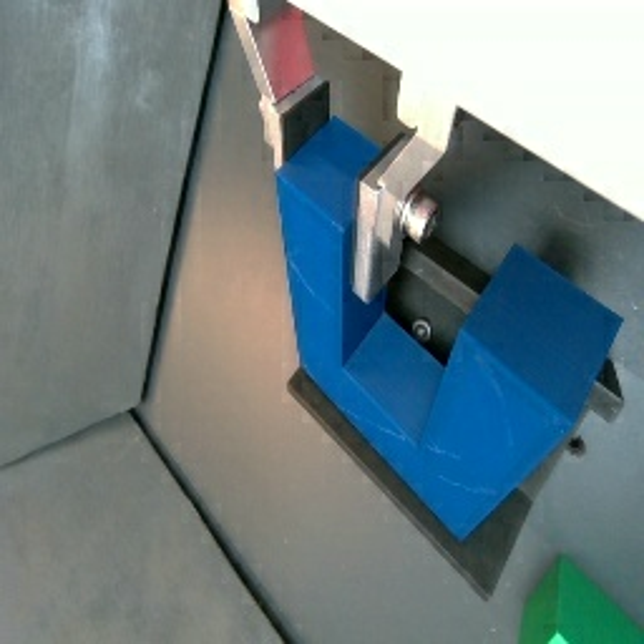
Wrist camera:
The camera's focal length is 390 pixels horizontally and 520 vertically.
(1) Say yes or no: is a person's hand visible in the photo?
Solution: No, no hand is visible.
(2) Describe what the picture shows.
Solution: A blue U-shaped block sits against dark metal pieces on a grey surface, with metal gripper parts near it and part of a green object in the corner.
(3) what depth is the spot located at (x=496, y=552) at
Round it.
Solution: 0.17 m
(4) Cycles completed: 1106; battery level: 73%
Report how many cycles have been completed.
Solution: 1106 cycles have been completed.
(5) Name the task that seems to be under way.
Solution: Handling a blue U-shaped block
